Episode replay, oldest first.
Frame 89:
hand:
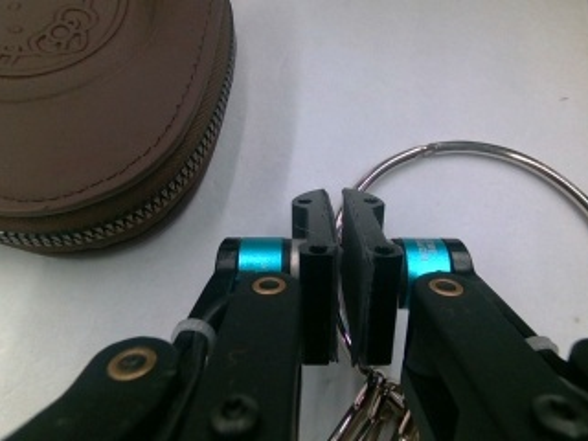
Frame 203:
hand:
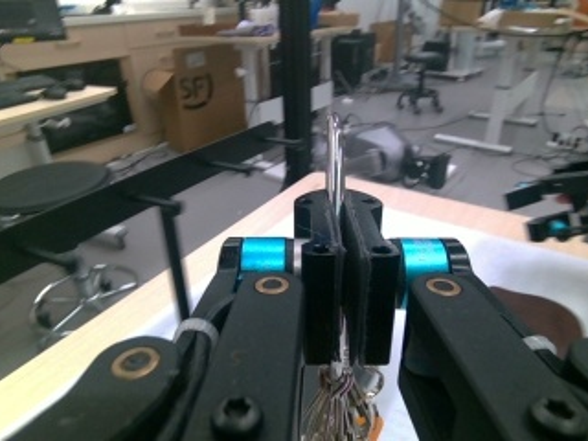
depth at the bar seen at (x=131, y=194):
9.4 in
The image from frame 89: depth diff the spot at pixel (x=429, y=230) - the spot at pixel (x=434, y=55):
-1.0 in
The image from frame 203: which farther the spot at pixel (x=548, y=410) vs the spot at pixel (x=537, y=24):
the spot at pixel (x=537, y=24)
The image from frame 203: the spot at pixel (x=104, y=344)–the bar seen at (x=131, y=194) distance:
9.3 in
